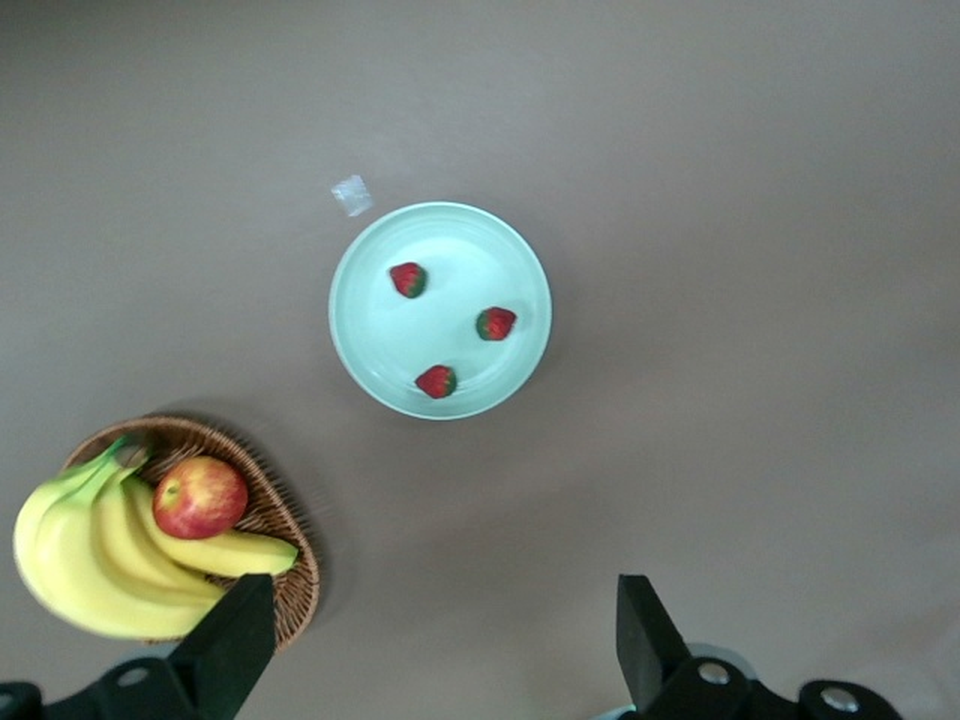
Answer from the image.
**Question:** The plate @ (392, 336), relative to the gripper: left side or right side?
**Answer:** left

**Question:** displacement to the small red strawberry @ (495, 323), fingertip origin, gripper axes
Give it in m. Count right and up and forward as positive.
**Answer:** 0.020, 0.069, 0.368

**Question:** Am I supposed to move up or down in my camera frame to point at the plate @ (392, 336)?
**Answer:** up

**Question:** If I'm looking through this camera, how far away is the plate @ (392, 336)? Give it in m.
**Answer:** 0.546

